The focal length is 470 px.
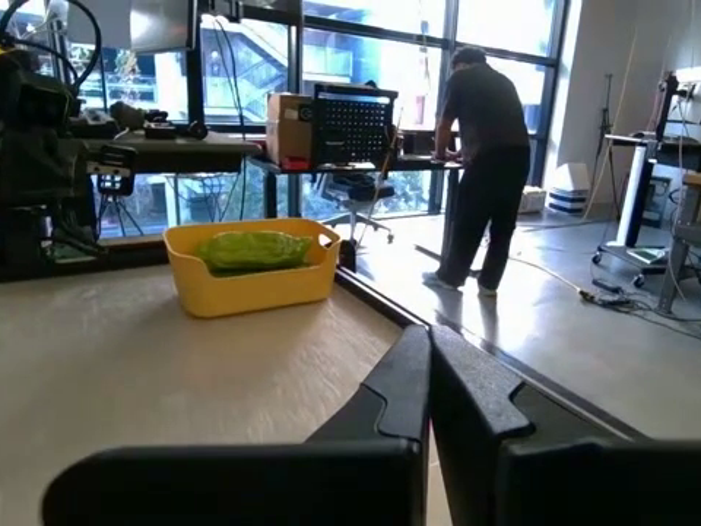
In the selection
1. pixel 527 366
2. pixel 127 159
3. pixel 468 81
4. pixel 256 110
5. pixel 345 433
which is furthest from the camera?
pixel 256 110

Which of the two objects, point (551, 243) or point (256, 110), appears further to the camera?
point (551, 243)

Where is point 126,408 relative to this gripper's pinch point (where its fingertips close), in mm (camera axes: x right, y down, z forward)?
(-200, 99, 289)

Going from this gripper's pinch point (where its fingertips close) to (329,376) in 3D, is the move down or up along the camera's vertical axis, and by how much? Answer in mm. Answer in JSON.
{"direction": "down", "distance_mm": 88}

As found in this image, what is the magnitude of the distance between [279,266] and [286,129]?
2.074 m

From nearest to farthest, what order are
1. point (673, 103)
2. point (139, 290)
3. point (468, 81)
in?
1. point (139, 290)
2. point (468, 81)
3. point (673, 103)

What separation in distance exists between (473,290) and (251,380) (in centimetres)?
281.6

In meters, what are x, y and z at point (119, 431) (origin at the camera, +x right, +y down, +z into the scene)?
(-0.173, 0.127, 0.369)

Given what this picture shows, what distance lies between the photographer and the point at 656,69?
16.988 ft

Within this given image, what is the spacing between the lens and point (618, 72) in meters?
5.154

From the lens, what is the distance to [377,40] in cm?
419.1

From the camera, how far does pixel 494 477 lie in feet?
0.194

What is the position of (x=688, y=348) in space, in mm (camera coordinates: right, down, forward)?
(1797, 456, 2367)

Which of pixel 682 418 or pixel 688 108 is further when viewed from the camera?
pixel 688 108

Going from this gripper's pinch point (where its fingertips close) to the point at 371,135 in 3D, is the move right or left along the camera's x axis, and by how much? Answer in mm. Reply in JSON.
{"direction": "right", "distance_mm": 102}

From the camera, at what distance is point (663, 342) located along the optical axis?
7.992 feet

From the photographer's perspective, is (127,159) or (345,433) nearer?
(345,433)

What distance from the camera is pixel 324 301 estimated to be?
62.5 cm

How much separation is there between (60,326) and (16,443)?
20.1 centimetres

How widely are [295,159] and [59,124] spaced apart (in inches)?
82.79

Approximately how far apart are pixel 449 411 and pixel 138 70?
3679 mm

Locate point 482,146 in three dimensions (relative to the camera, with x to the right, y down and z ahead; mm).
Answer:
(776, -679, 2727)

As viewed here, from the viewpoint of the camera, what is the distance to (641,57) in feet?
16.825

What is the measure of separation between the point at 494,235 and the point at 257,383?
2738 millimetres

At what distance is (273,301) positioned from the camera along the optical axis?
0.583 m

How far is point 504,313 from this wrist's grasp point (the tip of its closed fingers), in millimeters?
2832

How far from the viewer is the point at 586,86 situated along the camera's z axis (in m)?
5.136
